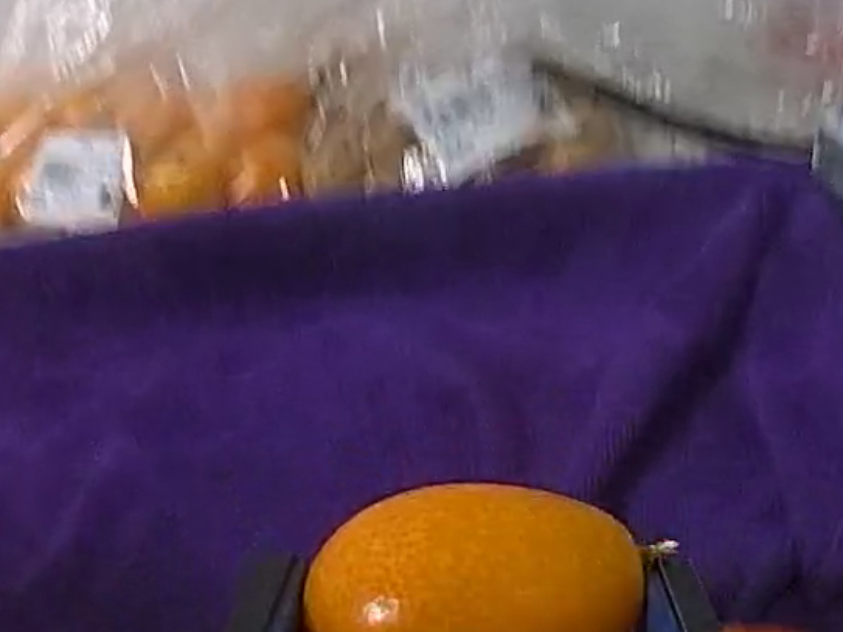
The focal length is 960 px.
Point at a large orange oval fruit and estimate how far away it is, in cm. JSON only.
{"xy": [458, 604], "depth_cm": 10.3}
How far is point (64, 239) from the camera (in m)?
0.285
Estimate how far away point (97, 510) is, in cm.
23.2
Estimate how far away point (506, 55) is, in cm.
32.6
